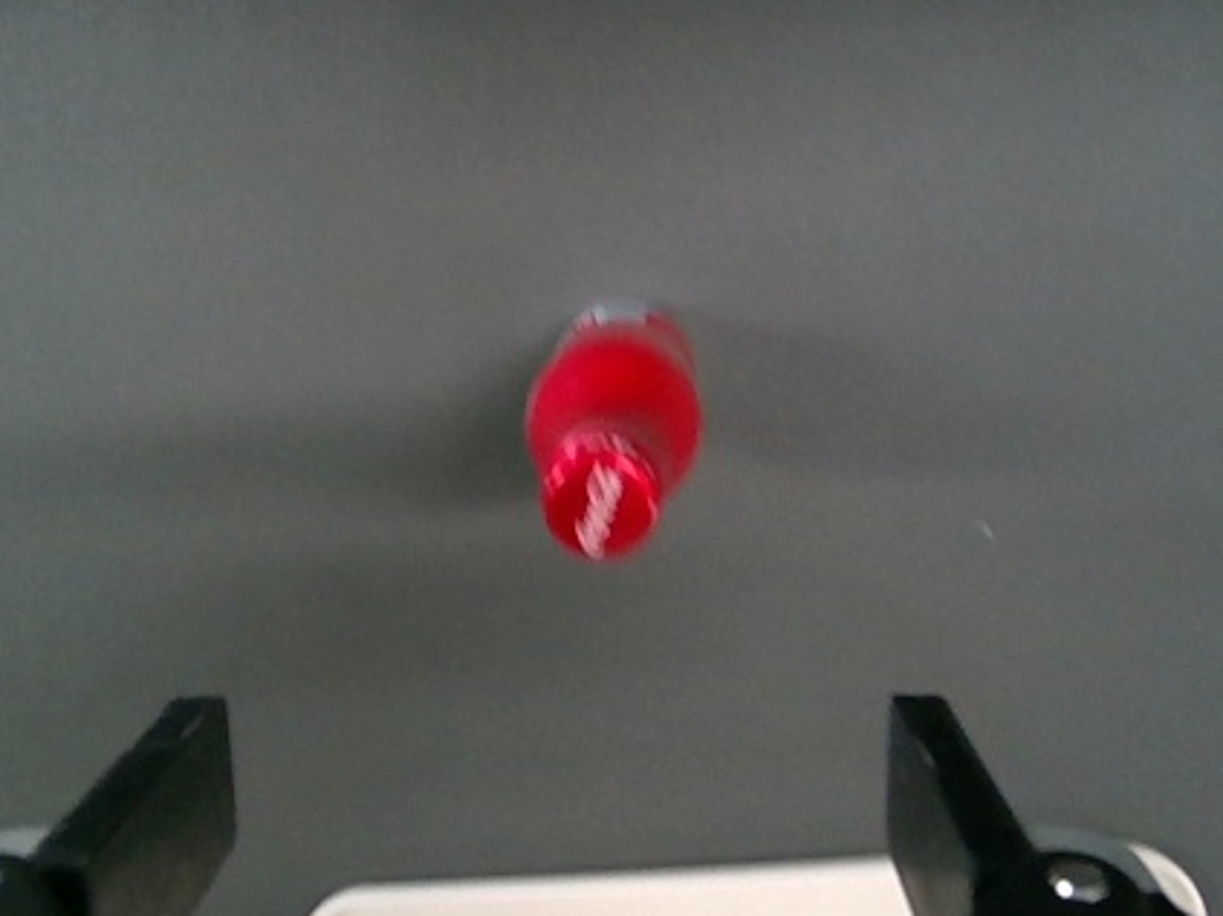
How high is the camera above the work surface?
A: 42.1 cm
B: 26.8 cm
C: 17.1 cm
A
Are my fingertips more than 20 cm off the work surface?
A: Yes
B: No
A
